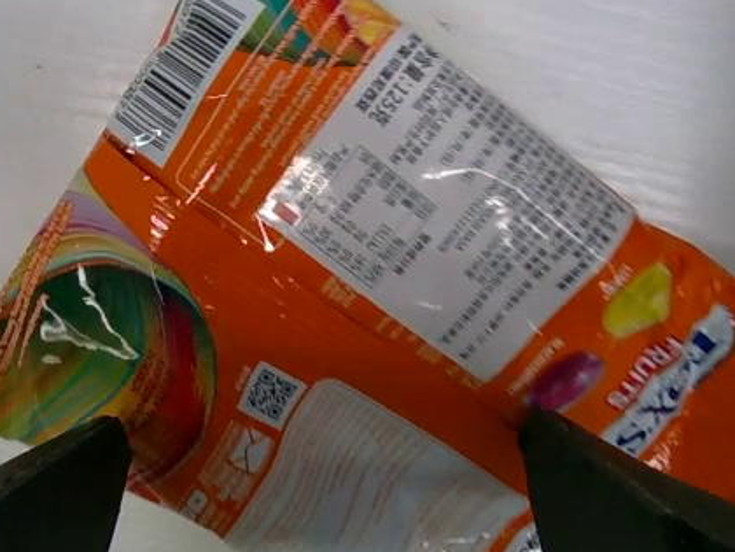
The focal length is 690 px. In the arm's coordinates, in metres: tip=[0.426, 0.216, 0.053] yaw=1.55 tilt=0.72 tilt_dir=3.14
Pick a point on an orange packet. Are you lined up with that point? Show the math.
Orange packet: pixel (371, 307)
Where the gripper would land if lowered straight down: (324, 427)
Offset right in the image ≈ 0.010 m
Offset up in the image ≈ 0.026 m
Image right, in the arm's axes = (cos(yaw), sin(yaw)) = (cos(1.55), sin(1.55)) = (0.021, 1.000)
Image up, in the arm's axes = (-sin(yaw), cos(yaw)) = (-1.000, 0.021)
Move = offset right * image right + offset up * image up = 0.010 * (0.021, 1.000) + 0.026 * (-1.000, 0.021) = (-0.026, 0.011) m
Target = tip + move = (0.426, 0.216) + (-0.026, 0.011) = (0.400, 0.227) m
Distance to move = sqrt((-0.026)^2 + 0.011^2) = 0.028 m
Lined up (within 0.02 m)? 0.028 >= 0.02, so no
